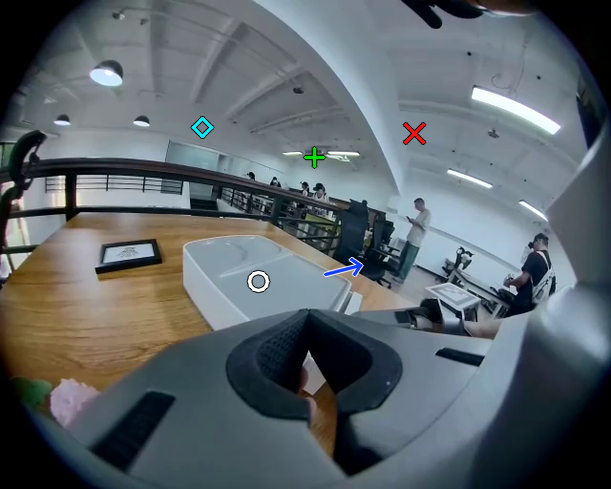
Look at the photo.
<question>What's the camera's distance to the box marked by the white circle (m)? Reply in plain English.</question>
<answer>0.20 m from the camera.</answer>
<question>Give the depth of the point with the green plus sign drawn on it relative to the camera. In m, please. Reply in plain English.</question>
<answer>Depth: 6.19 m.</answer>
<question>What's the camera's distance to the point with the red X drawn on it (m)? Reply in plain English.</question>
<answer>2.92 m or so.</answer>
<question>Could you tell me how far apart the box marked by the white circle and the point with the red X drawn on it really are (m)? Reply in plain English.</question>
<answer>Straight line: 5.22 m.</answer>
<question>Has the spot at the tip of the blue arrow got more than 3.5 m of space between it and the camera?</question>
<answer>no</answer>
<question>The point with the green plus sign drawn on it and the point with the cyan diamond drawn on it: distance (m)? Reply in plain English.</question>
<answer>They're about 4.89 m apart.</answer>
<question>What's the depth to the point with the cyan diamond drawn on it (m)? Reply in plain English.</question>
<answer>I'd say 3.86 m.</answer>
